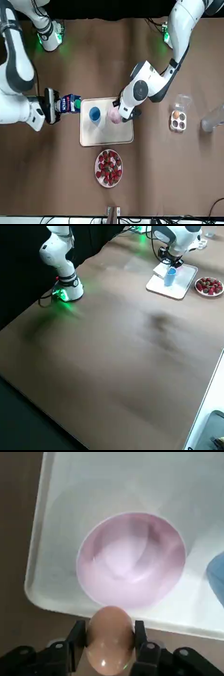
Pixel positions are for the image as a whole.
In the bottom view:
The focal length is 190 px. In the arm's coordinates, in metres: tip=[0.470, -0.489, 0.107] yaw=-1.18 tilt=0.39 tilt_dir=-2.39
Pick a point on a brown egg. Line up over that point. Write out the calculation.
Brown egg: at (108, 637)
Going straight down, the gripper lands at: (110, 629)
Gap right in the picture: about -0.003 m
Gap up in the picture: about 0.009 m, ignoring height (the point only appears below the landing spot because of the viewpoint)
Picture right, in the arm's axes = (cos(yaw), sin(yaw)) = (cos(-1.18), sin(-1.18)) = (0.381, -0.925)
Picture up, in the arm's axes = (-sin(yaw), cos(yaw)) = (0.925, 0.381)
Move = gap right * picture right + gap up * picture up = -0.003 * (0.381, -0.925) + 0.009 * (0.925, 0.381) = (0.007, 0.006) m
Goal = tip + move = (0.470, -0.489) + (0.007, 0.006) = (0.477, -0.483) m
Distance to move = sqrt(0.007^2 + 0.006^2) = 0.009 m
Already lined up (within 0.02 m)? 0.009 < 0.02, so yes
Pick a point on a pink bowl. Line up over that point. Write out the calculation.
Pink bowl: at (131, 559)
Going straight down, the gripper lands at: (110, 629)
Gap right in the picture: about 0.036 m
Gap up in the picture: about 0.014 m
Picture right, in the arm's axes = (cos(yaw), sin(yaw)) = (cos(-1.18), sin(-1.18)) = (0.381, -0.925)
Picture up, in the arm's axes = (-sin(yaw), cos(yaw)) = (0.925, 0.381)
Move = gap right * picture right + gap up * picture up = 0.036 * (0.381, -0.925) + 0.014 * (0.925, 0.381) = (0.027, -0.028) m
Goal = tip + move = (0.470, -0.489) + (0.027, -0.028) = (0.497, -0.517) m
Distance to move = sqrt(0.027^2 + (-0.028)^2) = 0.039 m
Already lined up (within 0.02 m)? 0.039 >= 0.02, so no
